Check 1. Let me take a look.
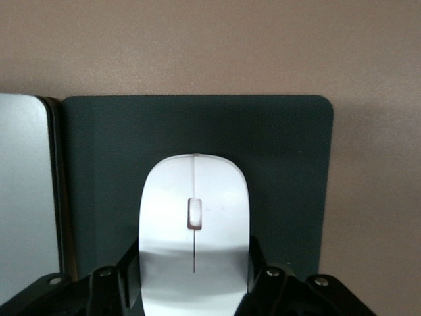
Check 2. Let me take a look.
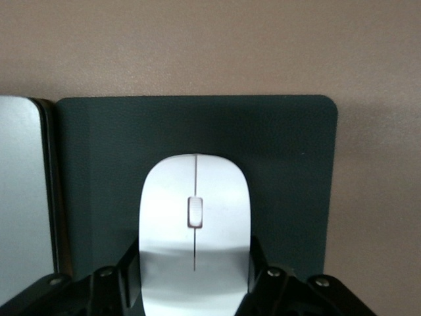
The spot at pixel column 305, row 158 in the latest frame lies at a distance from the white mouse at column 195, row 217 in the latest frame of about 7.2cm.
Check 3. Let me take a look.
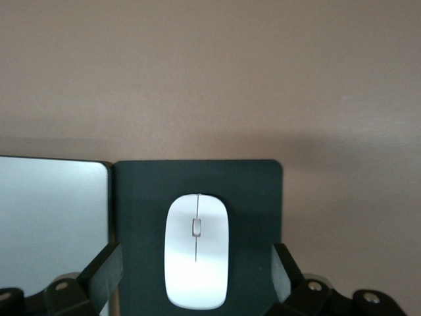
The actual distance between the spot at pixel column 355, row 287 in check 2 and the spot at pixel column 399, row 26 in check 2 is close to 15.5cm.
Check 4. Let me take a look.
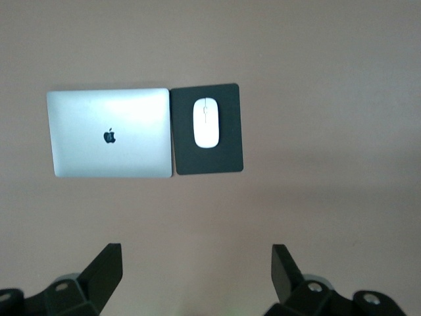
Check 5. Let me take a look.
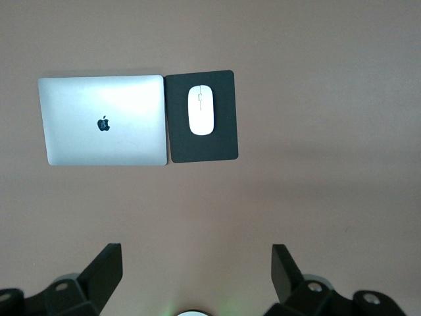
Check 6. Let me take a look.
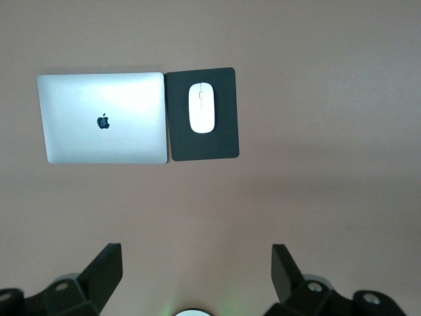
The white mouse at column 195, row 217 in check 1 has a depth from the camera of 12.8cm.
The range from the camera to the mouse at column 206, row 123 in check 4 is 59.7cm.
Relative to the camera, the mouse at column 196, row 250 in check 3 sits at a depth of 23.7cm.
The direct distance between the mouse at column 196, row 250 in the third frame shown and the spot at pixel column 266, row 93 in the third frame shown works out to 15.9cm.
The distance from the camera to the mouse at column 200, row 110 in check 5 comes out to 59.4cm.
